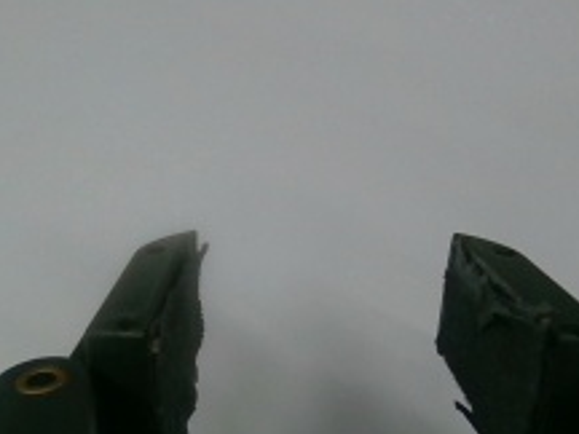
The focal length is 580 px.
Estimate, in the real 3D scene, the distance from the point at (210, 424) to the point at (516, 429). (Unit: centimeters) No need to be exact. Around 9 cm, point to point.
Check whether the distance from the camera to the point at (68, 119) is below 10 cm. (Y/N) N
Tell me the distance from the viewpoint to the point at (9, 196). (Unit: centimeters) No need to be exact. The depth is 19 cm.
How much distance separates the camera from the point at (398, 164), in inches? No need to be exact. The camera is 8 in from the point at (398, 164).
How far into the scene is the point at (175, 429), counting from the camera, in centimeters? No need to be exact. It's roughly 8 cm from the lens.
